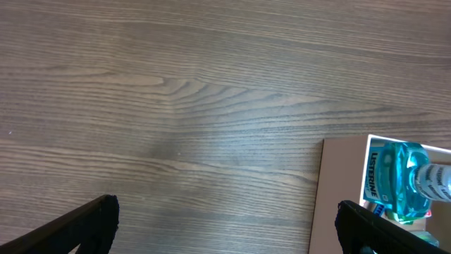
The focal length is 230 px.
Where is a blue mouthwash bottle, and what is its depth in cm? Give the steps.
Pixel: (407, 182)
Edges: (405, 216), (413, 143)
Span in the image = √((413 - 405)² + (216 - 143)²) = 73 px
True span ≈ 7.8 cm
Distance = focal length · true span / span in the image = 230 · 7.8 / 73 = 24.6 cm
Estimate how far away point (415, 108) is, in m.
0.378
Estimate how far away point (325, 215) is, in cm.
30.9
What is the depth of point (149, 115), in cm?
34.1
